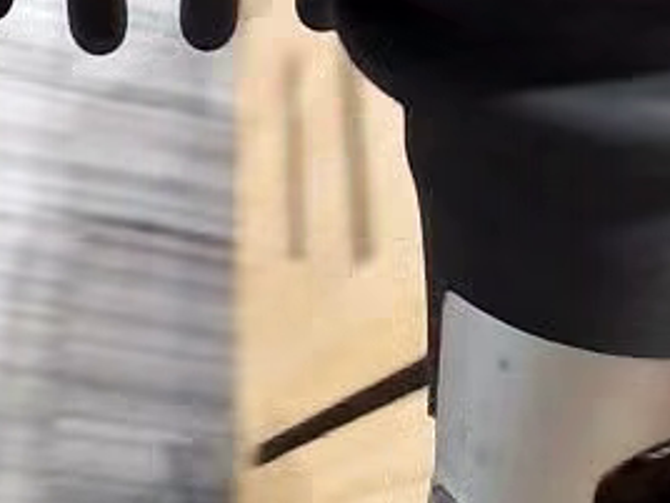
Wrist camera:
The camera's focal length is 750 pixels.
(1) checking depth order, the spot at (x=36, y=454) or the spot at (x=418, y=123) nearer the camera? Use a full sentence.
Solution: For the spot at (x=36, y=454) versus the spot at (x=418, y=123), closer to the camera is the spot at (x=418, y=123).
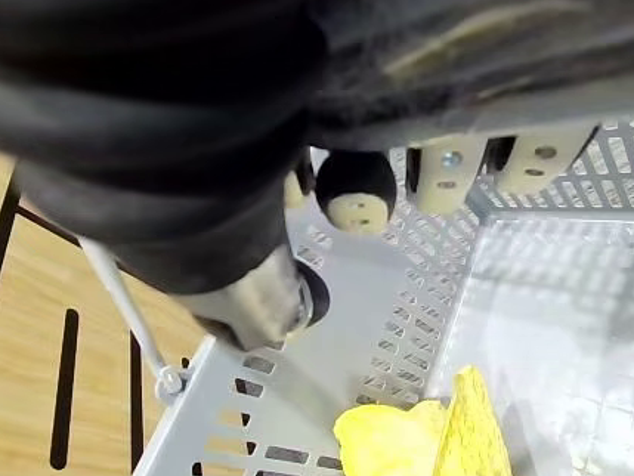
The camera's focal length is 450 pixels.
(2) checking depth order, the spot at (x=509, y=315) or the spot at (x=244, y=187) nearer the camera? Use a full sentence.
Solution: For the spot at (x=509, y=315) versus the spot at (x=244, y=187), closer to the camera is the spot at (x=244, y=187).
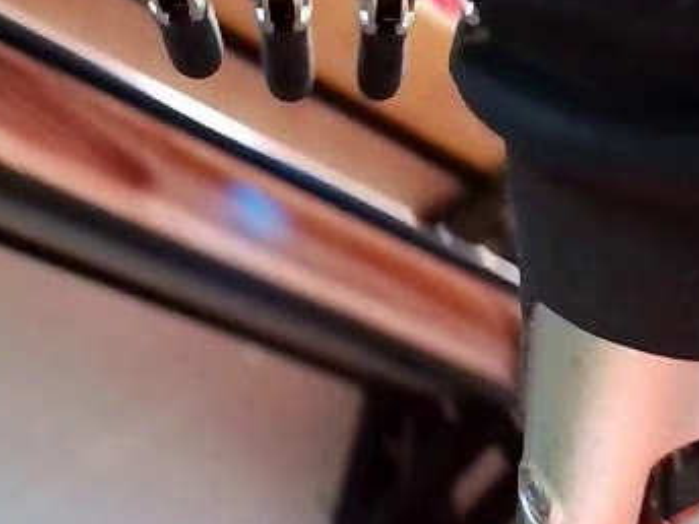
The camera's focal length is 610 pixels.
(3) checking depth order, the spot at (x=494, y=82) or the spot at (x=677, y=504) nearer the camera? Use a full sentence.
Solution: For the spot at (x=494, y=82) versus the spot at (x=677, y=504), closer to the camera is the spot at (x=494, y=82).
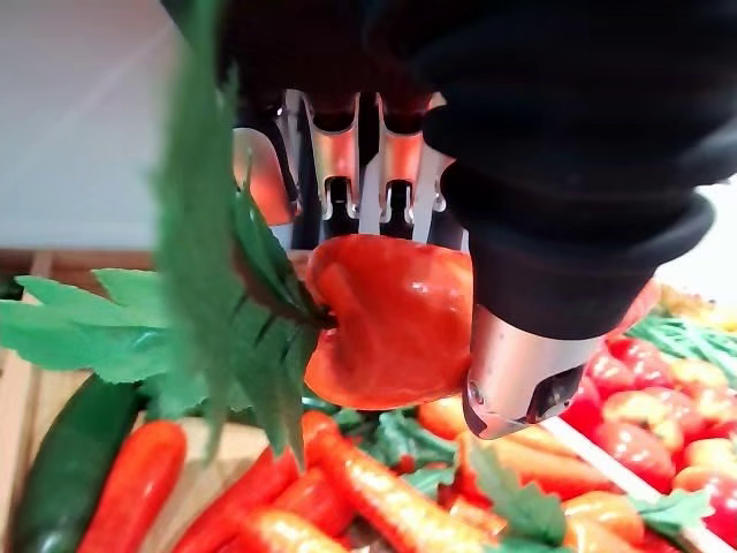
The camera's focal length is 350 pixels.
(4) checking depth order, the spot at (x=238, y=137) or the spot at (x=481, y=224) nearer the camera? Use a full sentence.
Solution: For the spot at (x=238, y=137) versus the spot at (x=481, y=224), closer to the camera is the spot at (x=481, y=224).
